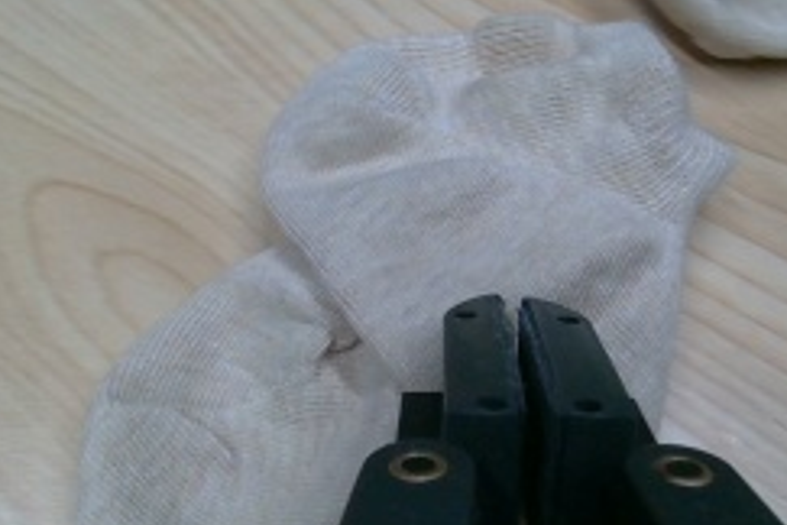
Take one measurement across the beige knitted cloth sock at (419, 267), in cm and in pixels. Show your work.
True span ≈ 11.3 cm
Edges: (100, 391), (722, 150)
Apparent span = √((722 − 100)² + (391 − 150)²) = 667 px
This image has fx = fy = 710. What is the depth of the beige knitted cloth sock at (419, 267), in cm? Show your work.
Distance from the camera = focal length × true span ÷ apparent span = 710 × 11.3 ÷ 667 = 12.0 cm
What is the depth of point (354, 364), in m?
0.098
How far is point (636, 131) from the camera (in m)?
0.123
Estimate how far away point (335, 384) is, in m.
0.097
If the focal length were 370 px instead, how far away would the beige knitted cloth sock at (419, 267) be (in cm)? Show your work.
Distance from the camera = focal length × true span ÷ apparent span = 370 × 11.3 ÷ 667 = 6.3 cm
